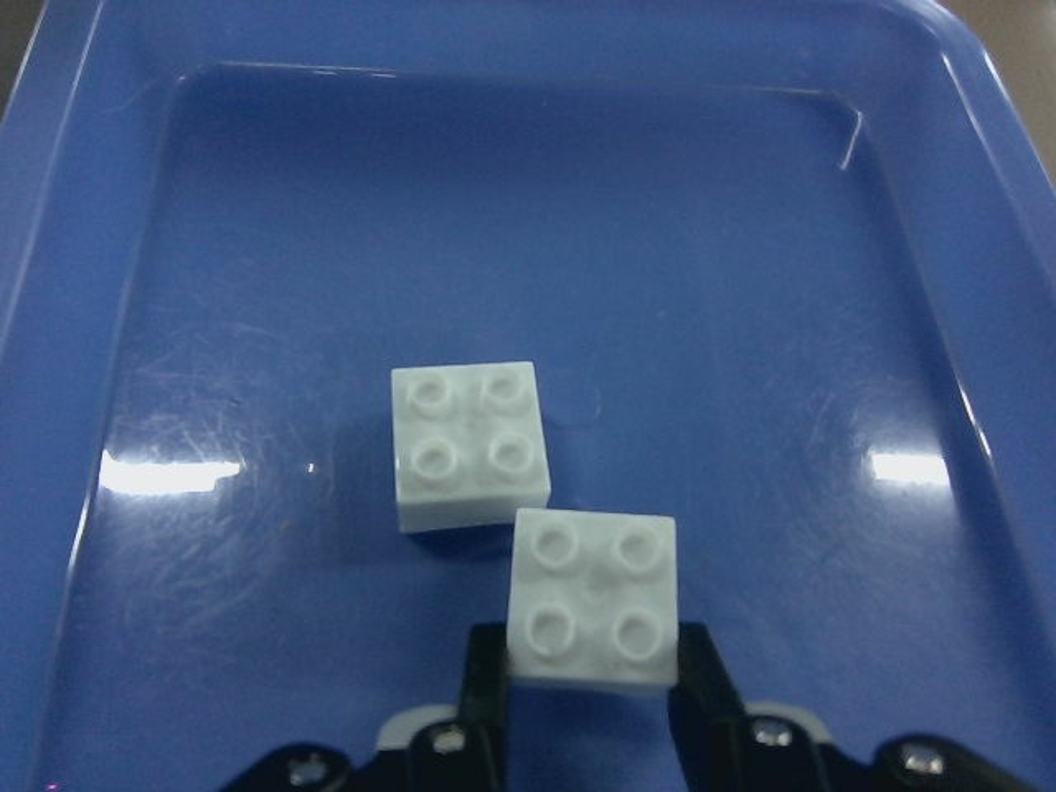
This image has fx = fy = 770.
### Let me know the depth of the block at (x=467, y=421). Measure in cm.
Depth: 16.5 cm.

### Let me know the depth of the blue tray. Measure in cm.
Depth: 22.6 cm.

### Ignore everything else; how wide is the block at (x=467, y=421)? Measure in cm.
That'd be about 3.1 cm.

